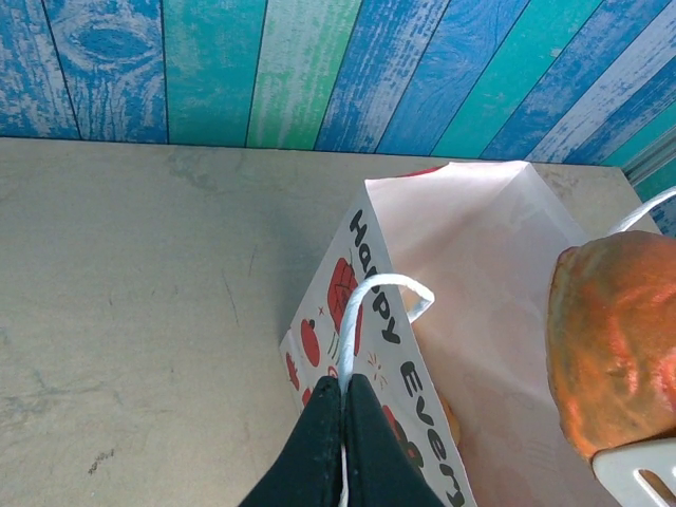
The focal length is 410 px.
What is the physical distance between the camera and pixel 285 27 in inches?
16.63

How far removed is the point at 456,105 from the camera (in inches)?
22.42

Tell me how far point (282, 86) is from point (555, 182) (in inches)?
19.05

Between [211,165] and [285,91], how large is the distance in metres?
0.125

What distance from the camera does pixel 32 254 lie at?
38.5 cm

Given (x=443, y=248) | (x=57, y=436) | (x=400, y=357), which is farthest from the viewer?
(x=57, y=436)

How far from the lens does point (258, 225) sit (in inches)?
18.70

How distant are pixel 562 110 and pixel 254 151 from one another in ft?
1.537

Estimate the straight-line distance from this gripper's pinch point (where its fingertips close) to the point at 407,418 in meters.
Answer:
0.105

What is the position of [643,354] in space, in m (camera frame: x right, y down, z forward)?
(0.088, 0.029, 0.119)

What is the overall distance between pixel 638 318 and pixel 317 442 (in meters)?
0.109

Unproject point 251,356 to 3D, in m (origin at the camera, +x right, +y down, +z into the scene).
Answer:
(-0.085, 0.099, 0.400)

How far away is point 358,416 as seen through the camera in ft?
0.234

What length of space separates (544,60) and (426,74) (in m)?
0.162

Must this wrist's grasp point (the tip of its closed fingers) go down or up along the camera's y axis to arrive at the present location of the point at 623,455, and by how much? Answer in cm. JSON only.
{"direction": "down", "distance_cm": 2.9}

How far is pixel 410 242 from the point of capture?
10.89 inches

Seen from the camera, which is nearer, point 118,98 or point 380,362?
point 380,362

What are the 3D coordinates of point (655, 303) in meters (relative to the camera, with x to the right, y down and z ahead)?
(0.093, 0.015, 0.120)

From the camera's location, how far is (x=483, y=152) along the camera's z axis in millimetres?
674

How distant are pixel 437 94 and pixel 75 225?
45.6cm

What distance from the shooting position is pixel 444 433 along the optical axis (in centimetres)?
15.9

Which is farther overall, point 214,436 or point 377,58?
point 377,58

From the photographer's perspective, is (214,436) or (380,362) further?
(214,436)

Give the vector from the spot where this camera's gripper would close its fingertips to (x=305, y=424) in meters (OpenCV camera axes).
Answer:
(-0.006, -0.004, -0.026)

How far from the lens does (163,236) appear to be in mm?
433

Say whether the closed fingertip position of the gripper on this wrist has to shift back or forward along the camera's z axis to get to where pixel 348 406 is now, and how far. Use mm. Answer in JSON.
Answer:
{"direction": "back", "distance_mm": 18}

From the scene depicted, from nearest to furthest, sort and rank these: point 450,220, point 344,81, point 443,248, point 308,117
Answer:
point 450,220, point 443,248, point 344,81, point 308,117
